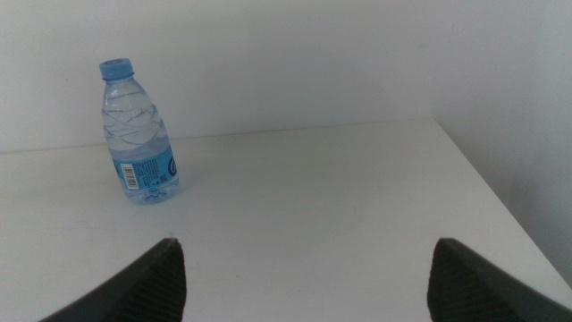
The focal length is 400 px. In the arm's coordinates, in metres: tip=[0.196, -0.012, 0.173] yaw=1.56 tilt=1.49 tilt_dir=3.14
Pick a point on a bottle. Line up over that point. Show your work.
Bottle: pixel (134, 126)
Spot straight below the gripper: below the image
Offset right in the image: about -0.176 m
Offset up in the image: about 0.318 m
Image right, in the arm's axes = (cos(yaw), sin(yaw)) = (cos(1.56), sin(1.56)) = (0.011, 1.000)
Image up, in the arm's axes = (-sin(yaw), cos(yaw)) = (-1.000, 0.011)
Move = offset right * image right + offset up * image up = -0.176 * (0.011, 1.000) + 0.318 * (-1.000, 0.011) = (-0.320, -0.173) m
Goal = tip + move = (0.196, -0.012) + (-0.320, -0.173) = (-0.124, -0.185) m
Distance to move = sqrt((-0.320)^2 + (-0.173)^2) = 0.364 m
Lined up already (within 0.02 m)? 0.364 >= 0.02, so no
